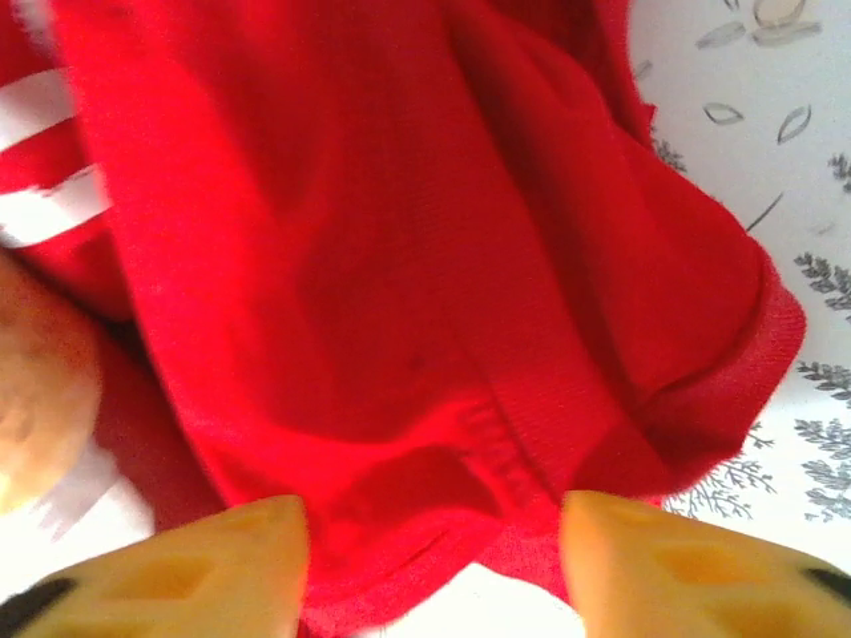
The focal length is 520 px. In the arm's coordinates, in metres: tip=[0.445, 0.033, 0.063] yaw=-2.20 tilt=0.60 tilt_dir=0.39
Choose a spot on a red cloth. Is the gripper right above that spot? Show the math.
Red cloth: pixel (400, 266)
Where the gripper would land: (441, 511)
Gap right in the image ≈ -0.006 m
Gap up in the image ≈ 0.045 m
Image right, in the arm's axes = (cos(yaw), sin(yaw)) = (cos(-2.20), sin(-2.20)) = (-0.589, -0.808)
Image up, in the arm's axes = (-sin(yaw), cos(yaw)) = (0.808, -0.589)
Move = gap right × image right + gap up × image up = -0.006 × (-0.589, -0.808) + 0.045 × (0.808, -0.589) = (0.040, -0.022) m
New position = tip + move = (0.445, 0.033) + (0.040, -0.022) = (0.485, 0.011) m
Distance to move = √(0.040² + (-0.022)²) = 0.046 m
Lined up (within 0.02 m)? 0.046 ≥ 0.02, so no
